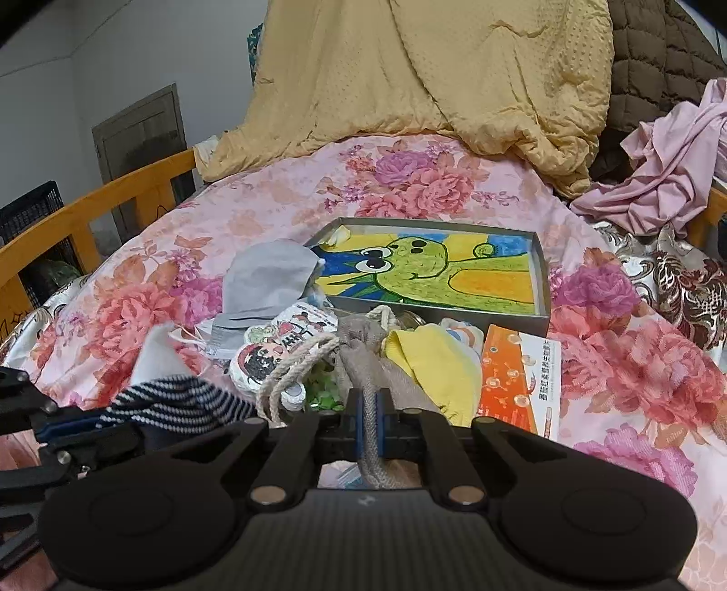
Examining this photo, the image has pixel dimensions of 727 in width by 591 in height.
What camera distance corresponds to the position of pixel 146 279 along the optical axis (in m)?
0.413

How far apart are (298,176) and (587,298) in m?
0.651

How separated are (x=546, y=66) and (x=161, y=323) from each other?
102.7 centimetres

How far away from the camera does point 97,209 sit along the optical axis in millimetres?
505

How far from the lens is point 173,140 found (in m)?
1.395

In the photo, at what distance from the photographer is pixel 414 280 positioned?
1.519 feet

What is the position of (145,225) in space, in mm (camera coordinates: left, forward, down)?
(522, 647, -212)

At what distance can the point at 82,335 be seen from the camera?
0.324 metres

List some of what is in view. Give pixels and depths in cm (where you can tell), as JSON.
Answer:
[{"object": "grey drawstring pouch", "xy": [364, 359]}, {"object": "bed", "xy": [273, 200], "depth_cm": 66.0}, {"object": "grey mask", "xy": [268, 277], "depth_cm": 34.5}, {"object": "yellow cloth", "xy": [436, 364], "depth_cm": 23.4}, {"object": "orange box", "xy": [518, 378], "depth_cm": 26.4}, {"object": "cartoon-lined tray", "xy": [543, 282], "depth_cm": 38.1}]

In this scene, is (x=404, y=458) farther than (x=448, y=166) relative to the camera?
No

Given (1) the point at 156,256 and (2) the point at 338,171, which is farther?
(2) the point at 338,171

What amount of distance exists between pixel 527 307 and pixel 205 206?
0.567 meters

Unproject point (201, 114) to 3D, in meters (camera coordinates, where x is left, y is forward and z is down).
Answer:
(0.810, 1.281, -0.980)

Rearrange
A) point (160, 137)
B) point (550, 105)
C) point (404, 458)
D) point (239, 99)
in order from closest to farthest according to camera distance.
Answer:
1. point (404, 458)
2. point (550, 105)
3. point (239, 99)
4. point (160, 137)

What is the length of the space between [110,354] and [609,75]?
1.035m

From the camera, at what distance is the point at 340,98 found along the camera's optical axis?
79.9 cm

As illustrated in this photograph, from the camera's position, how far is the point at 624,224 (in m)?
0.421

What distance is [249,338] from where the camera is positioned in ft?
0.862
